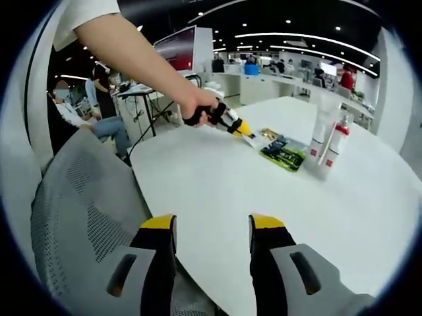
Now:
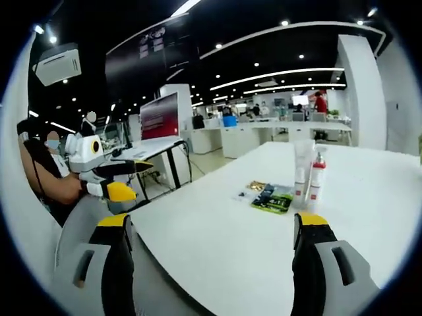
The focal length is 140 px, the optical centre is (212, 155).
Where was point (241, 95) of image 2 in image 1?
[267, 48]
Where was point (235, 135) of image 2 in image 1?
[255, 84]
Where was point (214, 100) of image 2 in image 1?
[238, 48]
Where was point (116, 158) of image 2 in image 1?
[123, 93]
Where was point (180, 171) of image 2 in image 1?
hidden
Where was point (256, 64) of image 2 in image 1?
[288, 21]
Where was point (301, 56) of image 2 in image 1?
[338, 29]
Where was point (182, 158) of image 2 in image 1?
hidden
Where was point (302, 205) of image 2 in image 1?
[315, 169]
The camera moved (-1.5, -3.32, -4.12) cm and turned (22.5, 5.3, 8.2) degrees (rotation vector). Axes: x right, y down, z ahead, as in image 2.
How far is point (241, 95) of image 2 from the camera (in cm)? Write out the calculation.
In image 1: (267, 48)
Lens distortion: too large to triangulate
Depth by eye ≈ 515.3 cm
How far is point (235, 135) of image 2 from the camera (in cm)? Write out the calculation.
In image 1: (255, 84)
Lens distortion: too large to triangulate
Depth by eye ≈ 296.2 cm
